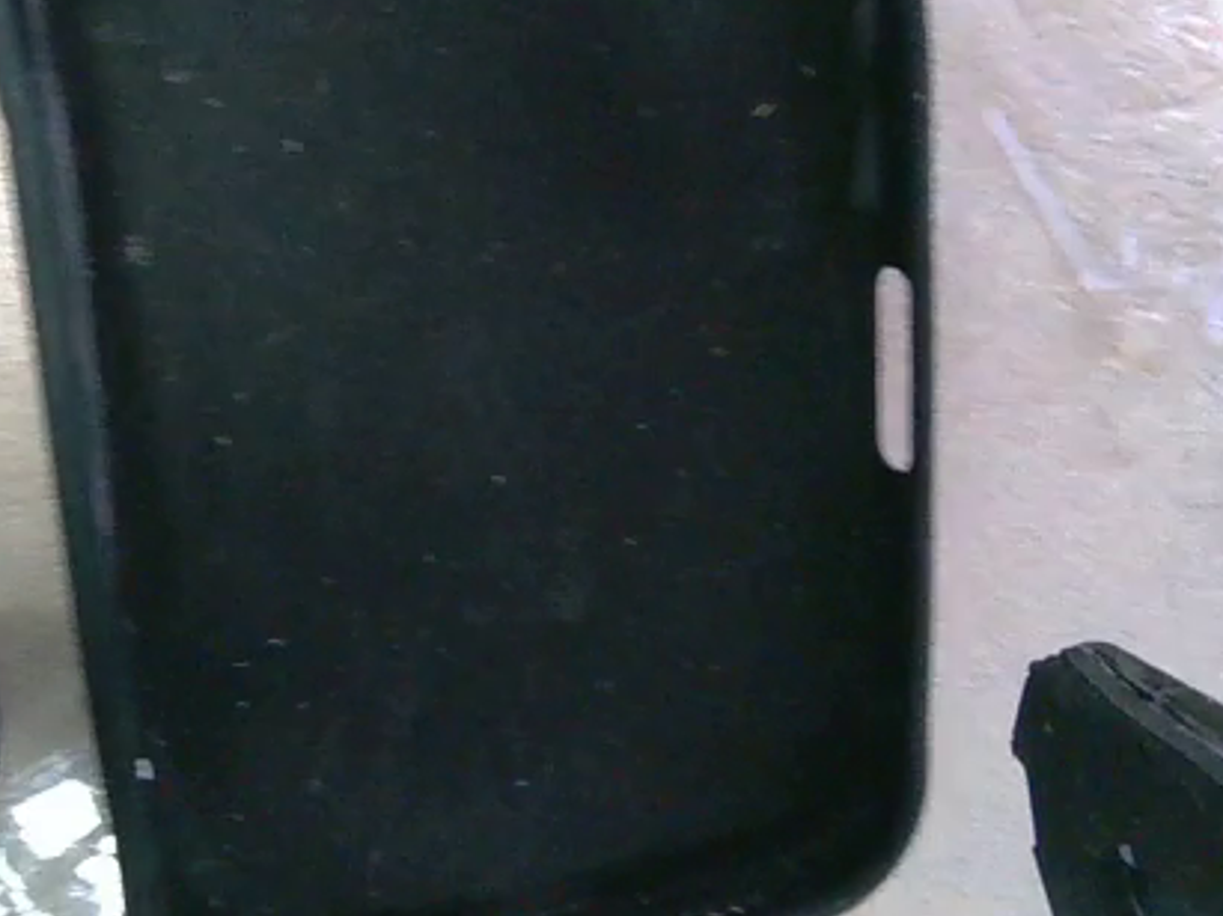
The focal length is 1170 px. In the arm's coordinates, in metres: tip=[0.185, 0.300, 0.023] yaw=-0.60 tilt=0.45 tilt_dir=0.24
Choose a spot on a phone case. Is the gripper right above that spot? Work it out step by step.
Phone case: at (465, 281)
Where the gripper would land: (461, 648)
Error right in the picture ~ 0.000 m
Error up in the picture ~ 0.034 m
Picture right, in the arm's axes = (cos(yaw), sin(yaw)) = (cos(-0.60), sin(-0.60)) = (0.825, -0.565)
Picture up, in the arm's axes = (-sin(yaw), cos(yaw)) = (0.565, 0.825)
Move = error right * picture right + error up * picture up = 0.000 * (0.825, -0.565) + 0.034 * (0.565, 0.825) = (0.019, 0.028) m
Goal = tip + move = (0.185, 0.300) + (0.019, 0.028) = (0.204, 0.328) m
Distance to move = sqrt(0.019**2 + 0.028**2) = 0.034 m
Lined up (within 0.02 m)? 0.034 >= 0.02, so no
